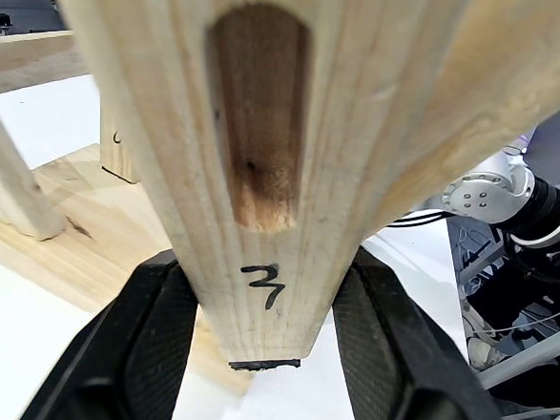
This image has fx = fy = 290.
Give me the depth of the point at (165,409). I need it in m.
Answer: 0.065 meters
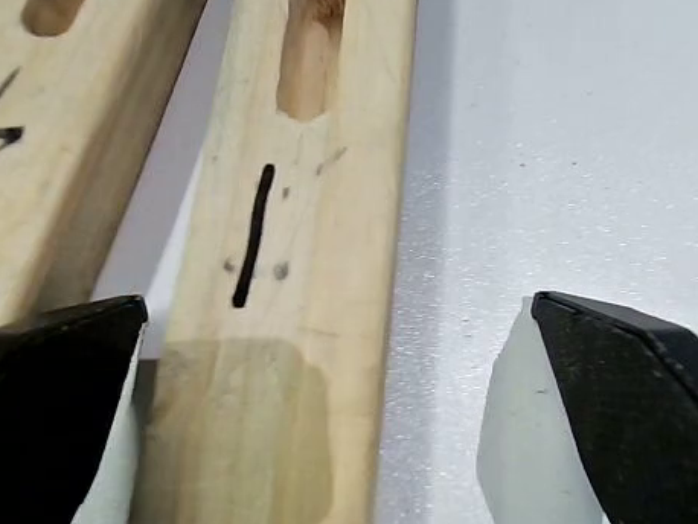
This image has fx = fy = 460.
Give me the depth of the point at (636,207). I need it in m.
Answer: 0.114 meters
